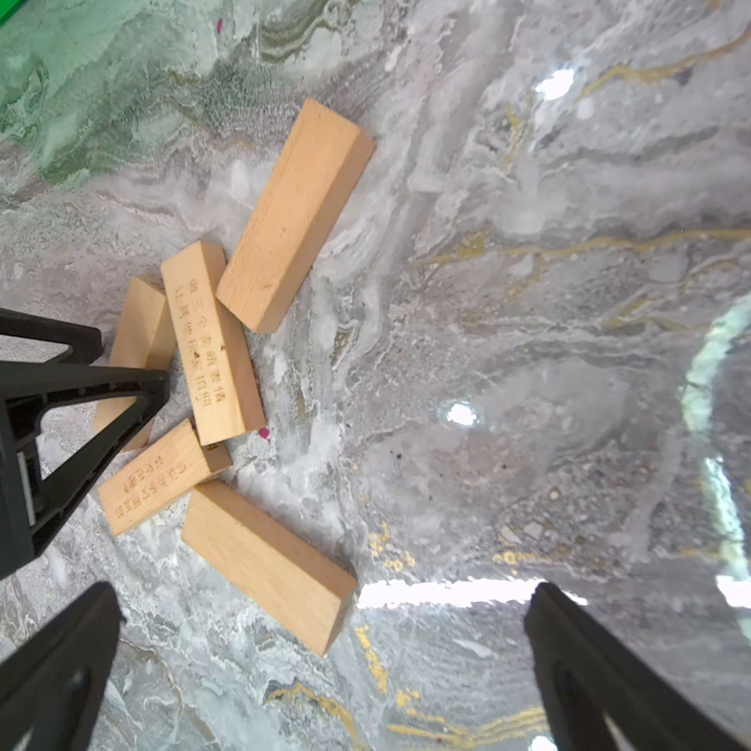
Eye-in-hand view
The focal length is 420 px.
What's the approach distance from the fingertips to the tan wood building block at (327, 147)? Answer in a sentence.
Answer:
The forward offset of the tan wood building block at (327, 147) from the gripper's fingertips along the tool axis is 0.093 metres.
